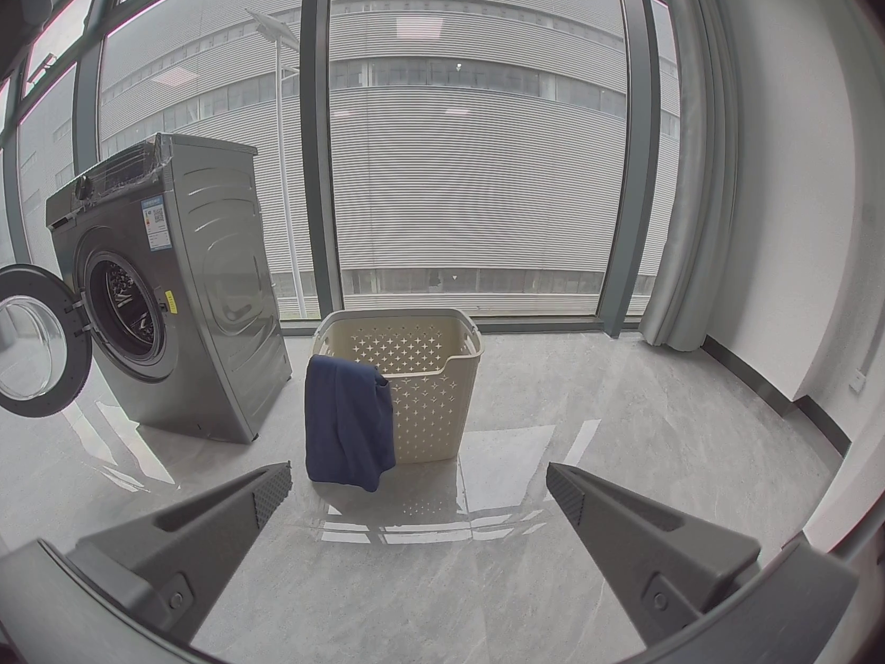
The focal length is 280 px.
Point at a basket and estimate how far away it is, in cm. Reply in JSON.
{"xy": [427, 351], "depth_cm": 81.2}
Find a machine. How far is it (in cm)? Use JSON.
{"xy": [165, 292], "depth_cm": 48.7}
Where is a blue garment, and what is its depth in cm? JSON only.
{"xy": [349, 405], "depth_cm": 52.5}
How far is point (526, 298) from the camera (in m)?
1.404
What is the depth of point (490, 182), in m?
1.122
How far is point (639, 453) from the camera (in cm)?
66.1
